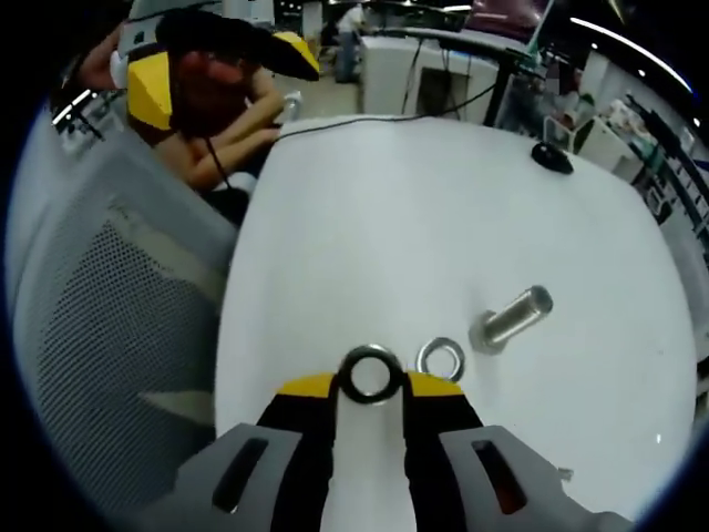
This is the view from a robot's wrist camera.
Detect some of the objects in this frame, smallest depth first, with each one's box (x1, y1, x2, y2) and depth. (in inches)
- silver metal bolt: [469, 286, 553, 355]; 5.4 in
- silver metal washer: [415, 337, 465, 382]; 6.0 in

